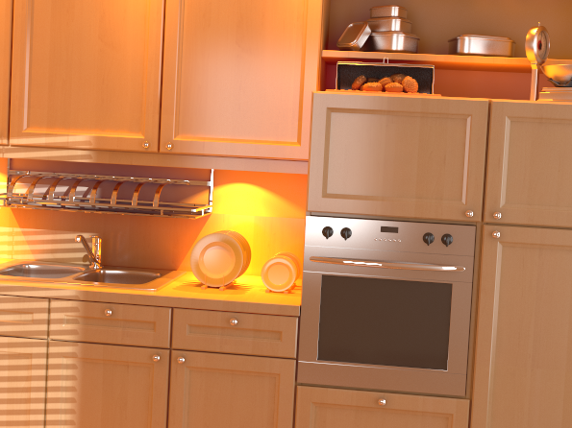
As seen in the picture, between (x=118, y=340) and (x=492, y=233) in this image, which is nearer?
(x=492, y=233)

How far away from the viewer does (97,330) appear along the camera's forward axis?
3050 mm

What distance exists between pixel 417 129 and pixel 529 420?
1059 millimetres

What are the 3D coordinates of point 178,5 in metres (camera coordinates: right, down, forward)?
(-0.41, -0.79, 3.20)

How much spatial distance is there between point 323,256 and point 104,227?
115cm

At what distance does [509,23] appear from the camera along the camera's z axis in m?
3.37

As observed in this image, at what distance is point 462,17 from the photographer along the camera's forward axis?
3.39 meters

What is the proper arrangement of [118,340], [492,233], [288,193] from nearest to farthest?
[492,233]
[118,340]
[288,193]

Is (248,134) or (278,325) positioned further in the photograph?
(248,134)

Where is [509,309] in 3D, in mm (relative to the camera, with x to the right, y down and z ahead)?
(752, 322, 2874)

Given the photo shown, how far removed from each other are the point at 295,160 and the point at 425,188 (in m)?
0.56

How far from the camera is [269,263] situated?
321 centimetres

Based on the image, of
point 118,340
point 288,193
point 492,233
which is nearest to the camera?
point 492,233

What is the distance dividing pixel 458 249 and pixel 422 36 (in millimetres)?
1001

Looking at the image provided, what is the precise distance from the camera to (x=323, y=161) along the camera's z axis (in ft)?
9.53

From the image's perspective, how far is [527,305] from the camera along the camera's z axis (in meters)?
2.87

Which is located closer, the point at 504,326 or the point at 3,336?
the point at 504,326

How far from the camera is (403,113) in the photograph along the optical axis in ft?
9.41

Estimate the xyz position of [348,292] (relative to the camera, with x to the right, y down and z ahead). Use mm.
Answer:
(215, 269, 2935)

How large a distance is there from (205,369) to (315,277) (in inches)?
20.2

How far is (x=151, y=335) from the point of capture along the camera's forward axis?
3027 mm

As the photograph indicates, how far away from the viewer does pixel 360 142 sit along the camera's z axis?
114 inches

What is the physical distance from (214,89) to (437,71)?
912mm
